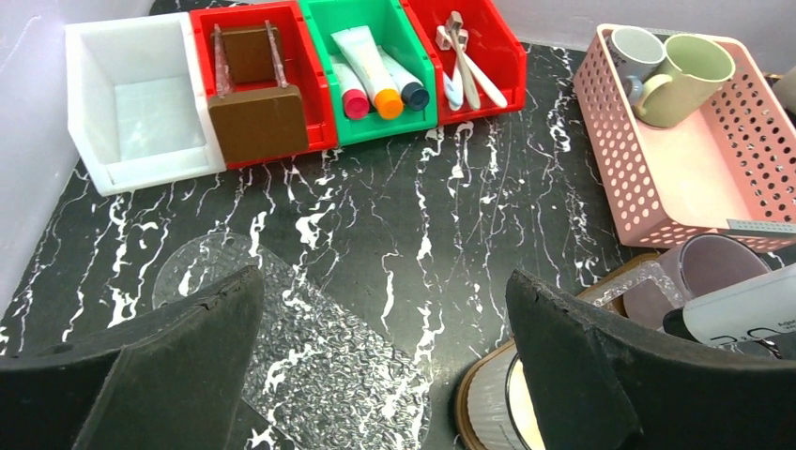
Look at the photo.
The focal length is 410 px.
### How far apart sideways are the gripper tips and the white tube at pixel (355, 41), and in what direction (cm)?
4.1 cm left, more or less.

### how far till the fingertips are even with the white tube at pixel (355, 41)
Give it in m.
0.410 m along the approach axis.

